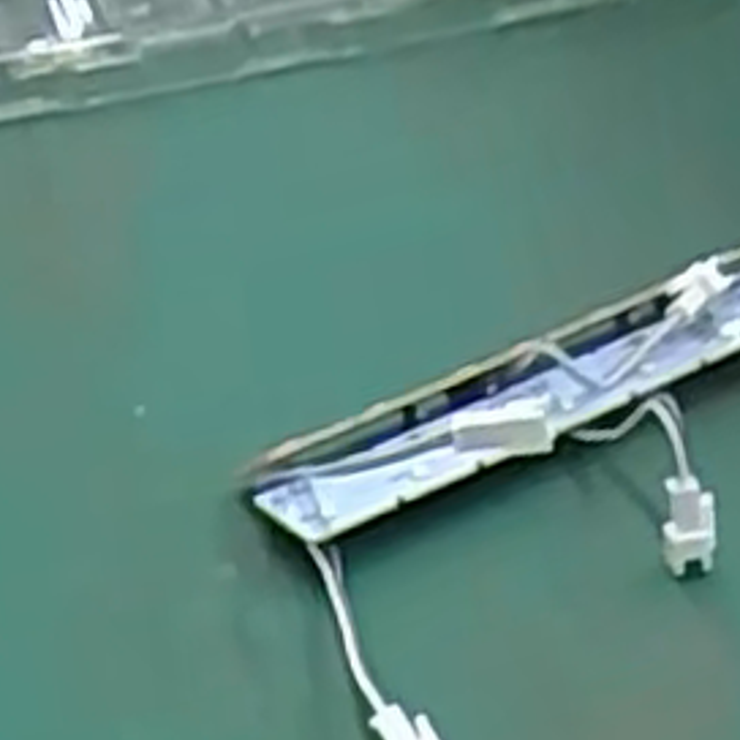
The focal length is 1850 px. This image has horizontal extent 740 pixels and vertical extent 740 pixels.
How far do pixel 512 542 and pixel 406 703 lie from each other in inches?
2.67

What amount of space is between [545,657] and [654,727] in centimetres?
2.9

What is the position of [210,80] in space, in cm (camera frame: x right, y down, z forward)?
(-5.5, -10.0, 64.4)

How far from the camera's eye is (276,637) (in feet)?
1.243

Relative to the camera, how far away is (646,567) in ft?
1.260

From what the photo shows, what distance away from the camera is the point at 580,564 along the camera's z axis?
38.7cm

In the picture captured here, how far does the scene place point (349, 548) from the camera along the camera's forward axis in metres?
0.391

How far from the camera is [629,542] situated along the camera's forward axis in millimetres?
391

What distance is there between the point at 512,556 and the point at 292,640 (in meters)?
0.052

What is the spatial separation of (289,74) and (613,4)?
0.396 ft

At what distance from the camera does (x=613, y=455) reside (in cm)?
41.5

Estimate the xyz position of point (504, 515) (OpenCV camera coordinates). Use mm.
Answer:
(30, 32, 407)

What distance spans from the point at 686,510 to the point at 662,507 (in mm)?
17

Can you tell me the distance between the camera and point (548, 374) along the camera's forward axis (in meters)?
0.429

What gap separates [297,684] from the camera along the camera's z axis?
36.2cm

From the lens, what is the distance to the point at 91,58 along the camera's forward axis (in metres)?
0.643

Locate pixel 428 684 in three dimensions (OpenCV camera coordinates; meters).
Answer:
(0.011, 0.060, 0.352)

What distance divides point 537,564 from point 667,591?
0.028 meters

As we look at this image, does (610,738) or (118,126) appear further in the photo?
(118,126)
